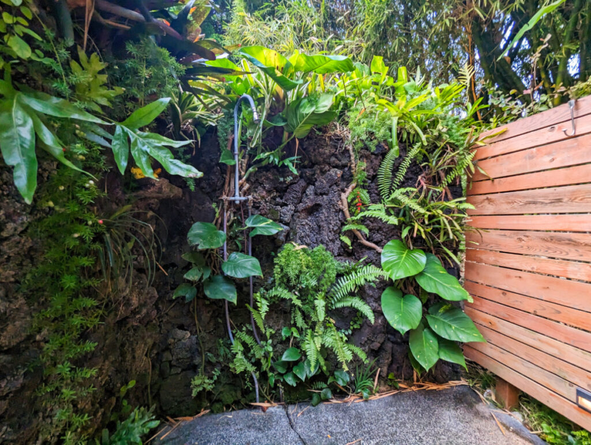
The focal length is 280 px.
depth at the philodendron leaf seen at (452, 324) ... 1.69 m
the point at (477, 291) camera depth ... 1.84 m
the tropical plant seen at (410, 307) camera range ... 1.63 m
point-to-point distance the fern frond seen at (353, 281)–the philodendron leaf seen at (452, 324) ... 0.65 m
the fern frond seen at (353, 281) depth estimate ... 1.68 m
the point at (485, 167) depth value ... 1.81 m
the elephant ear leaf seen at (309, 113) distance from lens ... 1.65 m
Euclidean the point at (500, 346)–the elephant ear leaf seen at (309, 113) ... 1.81 m
